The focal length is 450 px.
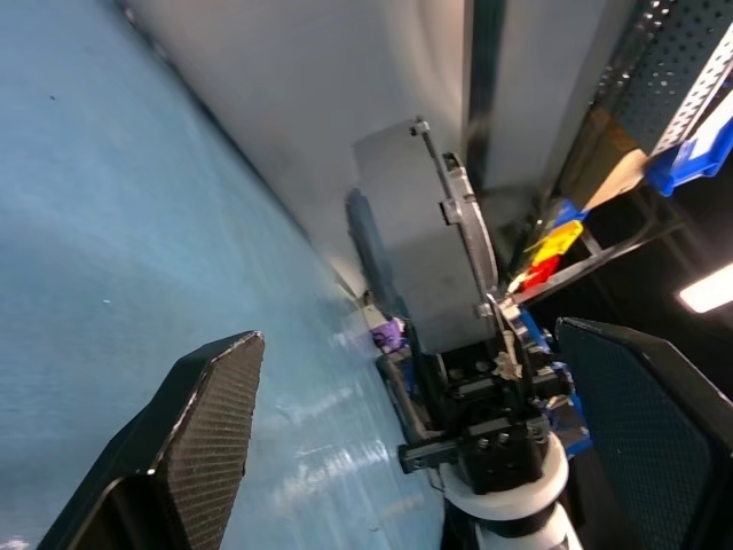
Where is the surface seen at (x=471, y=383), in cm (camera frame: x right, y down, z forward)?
(4.5, 4.5, 19.6)

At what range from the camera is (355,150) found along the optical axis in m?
0.146

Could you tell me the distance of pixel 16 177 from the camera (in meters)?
0.177

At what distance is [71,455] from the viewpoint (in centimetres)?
14.3

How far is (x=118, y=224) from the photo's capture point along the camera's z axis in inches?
9.41

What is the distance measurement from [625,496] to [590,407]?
0.018 meters

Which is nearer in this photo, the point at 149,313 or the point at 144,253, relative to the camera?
the point at 149,313

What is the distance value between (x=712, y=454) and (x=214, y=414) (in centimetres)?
7.4

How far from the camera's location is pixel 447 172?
134 mm

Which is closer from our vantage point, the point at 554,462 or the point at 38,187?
the point at 38,187

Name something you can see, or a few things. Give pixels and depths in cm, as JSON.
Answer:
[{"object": "housing", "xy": [458, 229], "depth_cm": 13.6}]

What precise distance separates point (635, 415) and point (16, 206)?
0.210 m

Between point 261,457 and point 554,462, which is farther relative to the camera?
point 261,457

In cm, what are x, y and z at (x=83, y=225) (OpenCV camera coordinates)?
(-13.3, -2.6, 20.7)

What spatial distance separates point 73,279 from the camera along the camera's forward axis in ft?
0.602

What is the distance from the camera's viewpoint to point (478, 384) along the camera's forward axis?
0.196 metres

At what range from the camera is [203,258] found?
13.25 inches

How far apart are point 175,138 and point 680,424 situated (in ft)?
1.404
